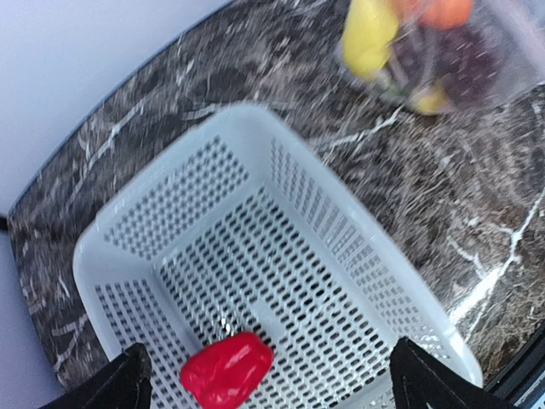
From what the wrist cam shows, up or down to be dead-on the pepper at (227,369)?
Down

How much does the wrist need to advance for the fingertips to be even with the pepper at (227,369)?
97 millimetres

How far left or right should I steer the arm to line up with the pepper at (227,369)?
38 millimetres left

